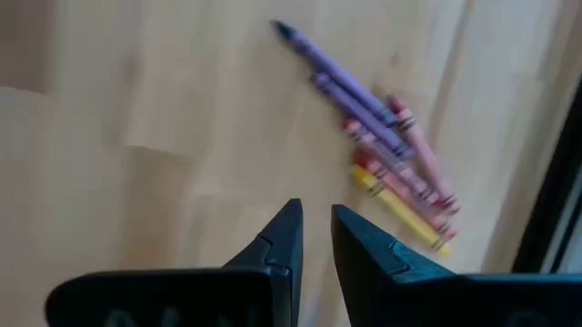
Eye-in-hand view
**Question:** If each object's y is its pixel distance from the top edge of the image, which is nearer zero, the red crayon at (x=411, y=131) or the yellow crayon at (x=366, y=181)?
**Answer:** the red crayon

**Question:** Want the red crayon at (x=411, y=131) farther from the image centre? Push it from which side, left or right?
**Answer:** left

